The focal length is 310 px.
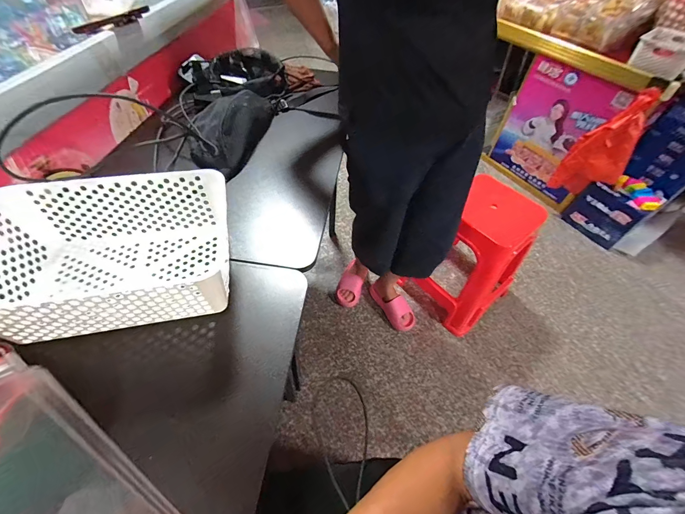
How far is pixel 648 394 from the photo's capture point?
1.153 m

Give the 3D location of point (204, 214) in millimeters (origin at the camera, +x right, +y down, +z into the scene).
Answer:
(-237, -73, 532)

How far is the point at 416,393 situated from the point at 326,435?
346 mm

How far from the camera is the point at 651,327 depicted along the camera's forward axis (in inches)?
53.27

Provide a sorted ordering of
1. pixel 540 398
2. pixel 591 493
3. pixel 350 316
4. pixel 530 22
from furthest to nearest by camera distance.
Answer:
1. pixel 530 22
2. pixel 350 316
3. pixel 540 398
4. pixel 591 493

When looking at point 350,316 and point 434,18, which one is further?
point 350,316

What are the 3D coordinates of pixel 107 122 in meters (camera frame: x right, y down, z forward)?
(-0.500, -0.286, 0.658)

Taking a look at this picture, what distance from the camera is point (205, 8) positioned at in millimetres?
988

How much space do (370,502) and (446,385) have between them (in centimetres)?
92.9

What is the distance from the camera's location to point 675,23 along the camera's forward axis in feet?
3.726

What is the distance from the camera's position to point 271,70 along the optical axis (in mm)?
881

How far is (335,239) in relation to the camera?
60.21 inches

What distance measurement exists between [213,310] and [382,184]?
1.814ft

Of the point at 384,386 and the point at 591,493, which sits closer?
the point at 591,493

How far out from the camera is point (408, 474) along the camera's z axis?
0.326 metres

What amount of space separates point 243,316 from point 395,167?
1.767 feet

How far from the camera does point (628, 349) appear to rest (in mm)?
1269

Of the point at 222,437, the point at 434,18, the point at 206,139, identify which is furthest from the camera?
the point at 206,139

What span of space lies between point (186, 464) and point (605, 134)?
73.21 inches

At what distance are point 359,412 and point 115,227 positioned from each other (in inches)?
35.27

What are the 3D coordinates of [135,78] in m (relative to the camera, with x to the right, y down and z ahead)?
(-0.489, -0.420, 0.729)

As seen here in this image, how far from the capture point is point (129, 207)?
0.494 m

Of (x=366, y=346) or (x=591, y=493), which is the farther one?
(x=366, y=346)
